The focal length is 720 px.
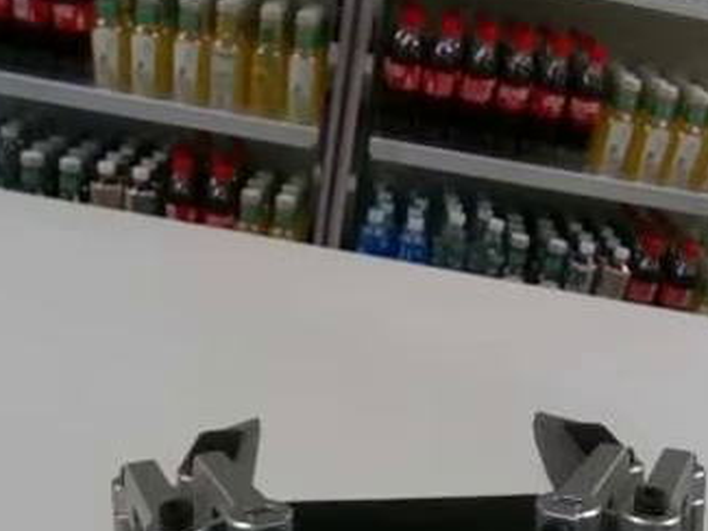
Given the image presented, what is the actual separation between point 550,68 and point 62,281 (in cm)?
109.4

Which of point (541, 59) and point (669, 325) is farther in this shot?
point (541, 59)

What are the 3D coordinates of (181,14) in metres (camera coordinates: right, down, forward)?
(-0.309, -0.454, 1.384)

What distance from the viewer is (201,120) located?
1.400m

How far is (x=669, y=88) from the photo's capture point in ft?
4.479

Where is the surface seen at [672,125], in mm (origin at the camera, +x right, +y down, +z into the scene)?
(620, -273, 1381)

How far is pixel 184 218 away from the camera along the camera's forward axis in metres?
1.493

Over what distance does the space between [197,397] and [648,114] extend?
1.230m

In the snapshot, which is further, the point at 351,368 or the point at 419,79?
the point at 419,79

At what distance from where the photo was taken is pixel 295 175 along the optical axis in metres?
1.631

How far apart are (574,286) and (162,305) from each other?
3.735 feet

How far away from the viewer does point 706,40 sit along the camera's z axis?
1619mm

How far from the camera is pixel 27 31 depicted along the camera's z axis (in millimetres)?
1403

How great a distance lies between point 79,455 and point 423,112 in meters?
1.163

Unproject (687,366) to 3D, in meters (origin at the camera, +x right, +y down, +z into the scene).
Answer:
(0.257, 0.078, 0.532)

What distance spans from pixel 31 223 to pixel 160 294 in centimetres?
15.4

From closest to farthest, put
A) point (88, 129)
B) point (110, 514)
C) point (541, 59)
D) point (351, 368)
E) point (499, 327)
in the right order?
point (110, 514)
point (351, 368)
point (499, 327)
point (541, 59)
point (88, 129)

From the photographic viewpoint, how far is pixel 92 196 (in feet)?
4.851

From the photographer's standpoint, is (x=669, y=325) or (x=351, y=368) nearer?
(x=351, y=368)

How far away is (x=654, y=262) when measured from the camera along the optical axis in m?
1.453

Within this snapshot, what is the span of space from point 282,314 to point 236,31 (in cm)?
100.0

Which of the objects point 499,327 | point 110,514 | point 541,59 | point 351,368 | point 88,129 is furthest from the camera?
point 88,129

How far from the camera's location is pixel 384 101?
55.04 inches
